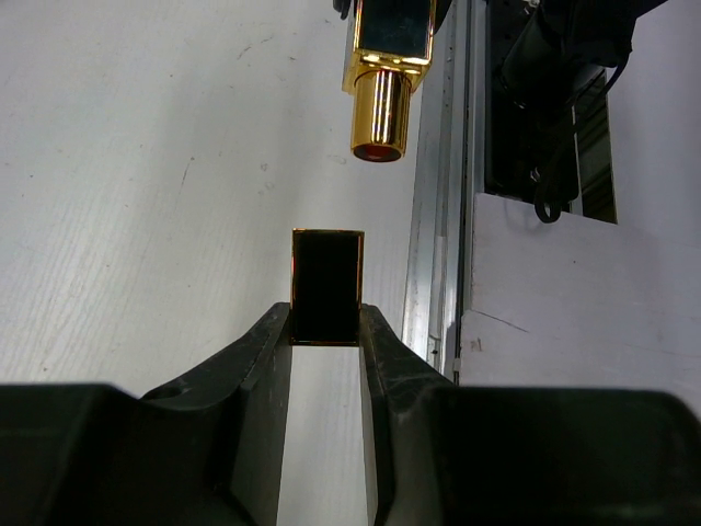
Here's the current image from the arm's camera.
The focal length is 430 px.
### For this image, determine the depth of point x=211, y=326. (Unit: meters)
Roughly 0.254 m.

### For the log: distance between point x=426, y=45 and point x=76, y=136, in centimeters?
Roughly 26.0 cm.

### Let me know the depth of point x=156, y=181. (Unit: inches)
Roughly 11.0 in.

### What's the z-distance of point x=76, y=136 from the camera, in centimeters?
Roughly 28.3 cm.

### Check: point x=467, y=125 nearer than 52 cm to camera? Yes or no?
Yes.

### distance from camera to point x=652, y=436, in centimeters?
Roughly 3.1 cm.

